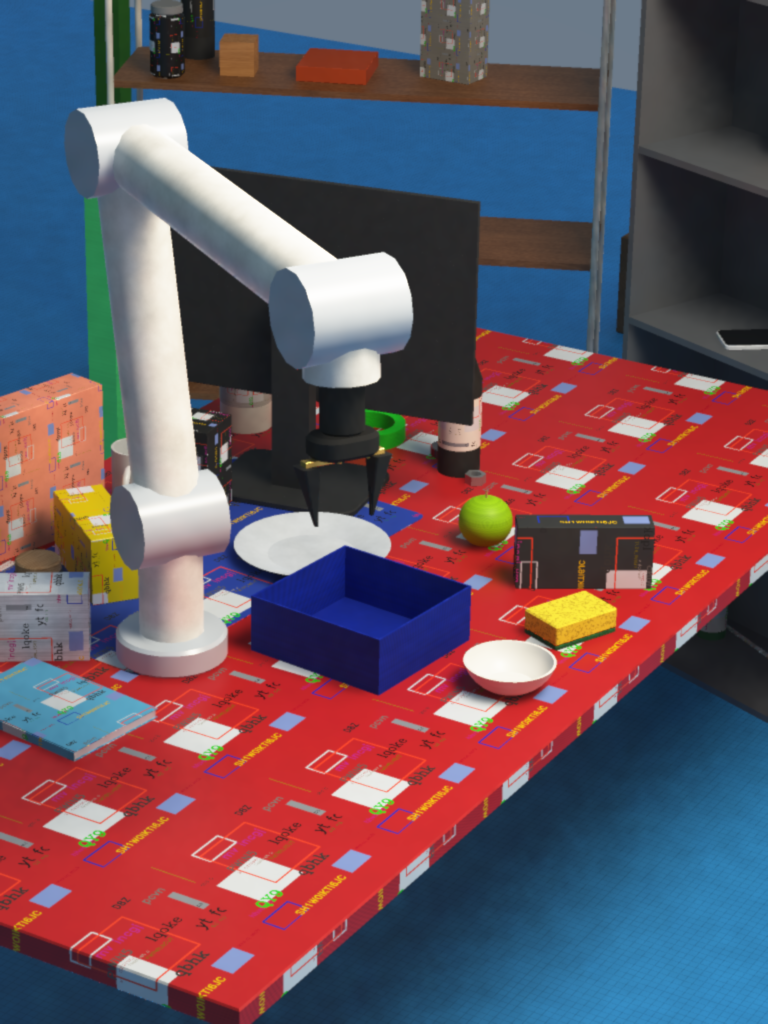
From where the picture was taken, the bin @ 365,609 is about 11.4 ft away.
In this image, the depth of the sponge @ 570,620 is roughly 11.1 ft.
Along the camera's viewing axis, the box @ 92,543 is 11.3 ft out.
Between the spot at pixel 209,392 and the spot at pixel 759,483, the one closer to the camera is the spot at pixel 759,483.
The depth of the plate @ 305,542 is 12.0 ft.
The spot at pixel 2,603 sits 10.8 ft from the camera.
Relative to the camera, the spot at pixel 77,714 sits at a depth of 10.4 ft.
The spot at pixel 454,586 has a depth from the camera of 11.1 ft.
